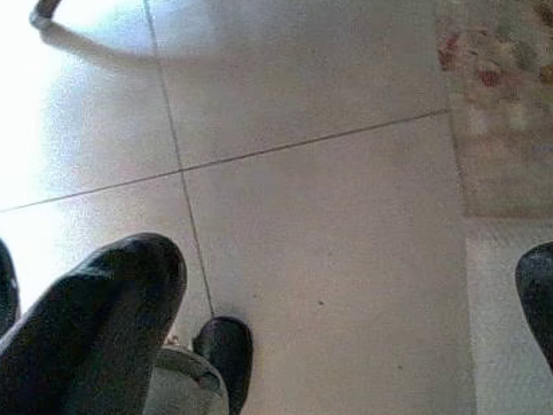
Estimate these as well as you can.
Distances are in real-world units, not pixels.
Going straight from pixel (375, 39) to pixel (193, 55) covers 22.3cm.
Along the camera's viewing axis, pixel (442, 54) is 65.4cm out.
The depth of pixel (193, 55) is 65.3cm.
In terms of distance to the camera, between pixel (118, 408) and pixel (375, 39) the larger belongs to pixel (375, 39).
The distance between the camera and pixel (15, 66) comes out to 65.6cm.
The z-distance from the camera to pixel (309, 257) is 64.1cm.
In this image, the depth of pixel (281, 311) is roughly 63.9cm.
